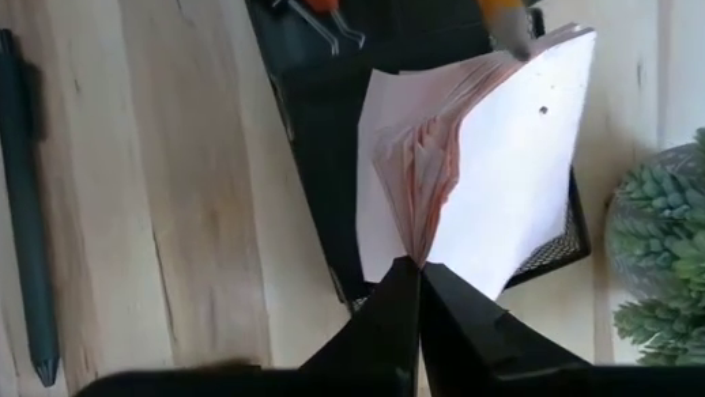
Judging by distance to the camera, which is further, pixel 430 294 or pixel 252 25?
pixel 252 25

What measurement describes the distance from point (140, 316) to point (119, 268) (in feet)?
0.07

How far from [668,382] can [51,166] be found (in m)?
0.21

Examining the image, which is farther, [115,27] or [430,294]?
[115,27]

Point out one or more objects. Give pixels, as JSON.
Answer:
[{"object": "organizer", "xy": [332, 102]}]

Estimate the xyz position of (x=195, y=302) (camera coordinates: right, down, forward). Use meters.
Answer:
(-0.069, 0.046, 0.201)

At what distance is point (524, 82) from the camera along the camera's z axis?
11.0cm

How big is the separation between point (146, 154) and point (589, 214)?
0.717 ft

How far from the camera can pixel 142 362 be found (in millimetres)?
200

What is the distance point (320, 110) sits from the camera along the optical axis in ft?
0.61

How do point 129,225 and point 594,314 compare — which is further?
point 594,314

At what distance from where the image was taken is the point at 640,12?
0.722 ft

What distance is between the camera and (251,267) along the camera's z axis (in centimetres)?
20.4

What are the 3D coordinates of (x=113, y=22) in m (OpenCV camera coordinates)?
(-0.096, -0.071, 0.184)

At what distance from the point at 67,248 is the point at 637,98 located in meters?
0.28

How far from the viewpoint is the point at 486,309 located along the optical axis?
0.07 m

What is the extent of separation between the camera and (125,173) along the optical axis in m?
0.19

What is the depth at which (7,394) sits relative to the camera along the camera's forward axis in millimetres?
192
